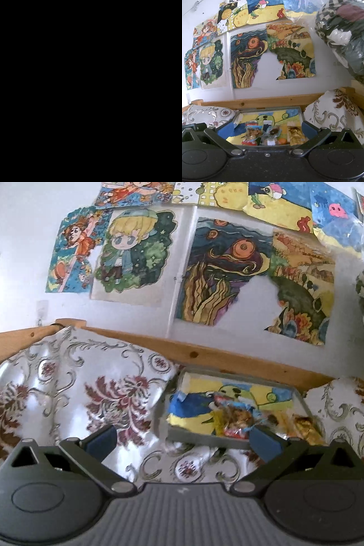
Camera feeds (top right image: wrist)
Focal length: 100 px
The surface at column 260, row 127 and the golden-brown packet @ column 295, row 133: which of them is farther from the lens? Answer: surface at column 260, row 127
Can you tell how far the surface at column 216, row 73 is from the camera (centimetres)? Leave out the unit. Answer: 67.2
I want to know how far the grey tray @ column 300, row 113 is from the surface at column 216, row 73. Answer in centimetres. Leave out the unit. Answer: 61.8
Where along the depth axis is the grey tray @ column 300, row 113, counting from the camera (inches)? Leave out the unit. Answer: 19.8
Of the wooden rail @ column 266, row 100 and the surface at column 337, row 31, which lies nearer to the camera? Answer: surface at column 337, row 31
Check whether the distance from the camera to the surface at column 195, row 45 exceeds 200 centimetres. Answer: No
